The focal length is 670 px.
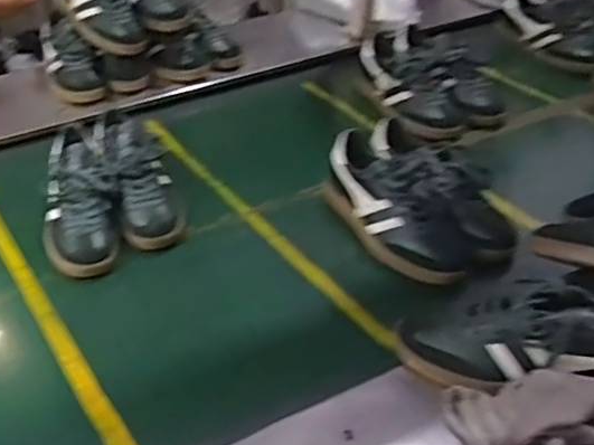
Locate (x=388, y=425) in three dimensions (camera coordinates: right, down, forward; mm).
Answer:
(91, 210, 704)

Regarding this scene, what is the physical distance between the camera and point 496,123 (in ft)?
4.187

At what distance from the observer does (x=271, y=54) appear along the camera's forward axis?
7.683 ft

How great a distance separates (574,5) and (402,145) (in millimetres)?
657

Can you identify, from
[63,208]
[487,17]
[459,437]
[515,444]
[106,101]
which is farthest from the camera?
[487,17]

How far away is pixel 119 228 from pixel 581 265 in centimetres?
59.0

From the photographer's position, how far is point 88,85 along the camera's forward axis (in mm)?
1248

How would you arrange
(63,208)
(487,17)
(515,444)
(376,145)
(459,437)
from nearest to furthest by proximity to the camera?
(515,444), (459,437), (63,208), (376,145), (487,17)

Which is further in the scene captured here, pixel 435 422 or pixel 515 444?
pixel 435 422

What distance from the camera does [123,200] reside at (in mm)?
959

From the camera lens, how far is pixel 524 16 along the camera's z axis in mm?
1556

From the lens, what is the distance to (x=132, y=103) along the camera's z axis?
4.297 feet

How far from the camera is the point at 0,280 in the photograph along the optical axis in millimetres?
901

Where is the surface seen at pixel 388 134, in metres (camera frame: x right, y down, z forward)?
(0.130, -0.130, 1.070)

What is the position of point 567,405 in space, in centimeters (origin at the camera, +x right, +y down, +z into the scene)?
(25.1, 17.6, 67.9)

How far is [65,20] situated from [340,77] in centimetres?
55.4

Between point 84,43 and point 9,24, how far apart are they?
1391 mm

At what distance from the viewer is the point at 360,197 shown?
1.005 meters

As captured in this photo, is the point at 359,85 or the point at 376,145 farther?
the point at 359,85

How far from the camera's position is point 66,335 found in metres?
0.801

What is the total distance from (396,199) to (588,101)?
57.8cm

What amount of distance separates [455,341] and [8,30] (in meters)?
2.228

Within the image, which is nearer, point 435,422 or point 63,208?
point 435,422
